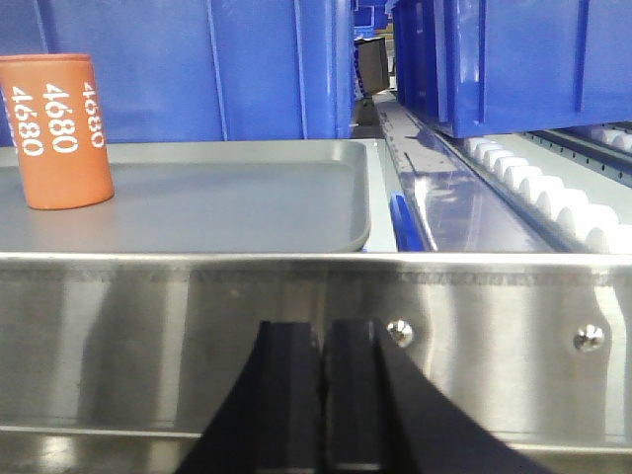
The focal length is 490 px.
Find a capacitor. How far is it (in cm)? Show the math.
Position in the image: (58, 131)
Endpoints: (42, 55), (70, 208)
Span in the image = √((70 - 42)² + (208 - 55)²) = 156 px
Physical span ≈ 8.2 cm
Depth = focal length × physical span / span in the image = 490 × 8.2 / 156 = 25.8 cm
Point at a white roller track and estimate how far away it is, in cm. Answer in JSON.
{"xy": [553, 197], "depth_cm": 28.9}
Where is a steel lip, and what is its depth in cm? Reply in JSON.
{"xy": [149, 337], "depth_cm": 17.1}
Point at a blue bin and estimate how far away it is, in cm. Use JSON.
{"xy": [513, 59], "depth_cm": 47.8}
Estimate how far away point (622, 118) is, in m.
0.515
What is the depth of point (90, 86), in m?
0.273
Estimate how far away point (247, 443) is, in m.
0.072
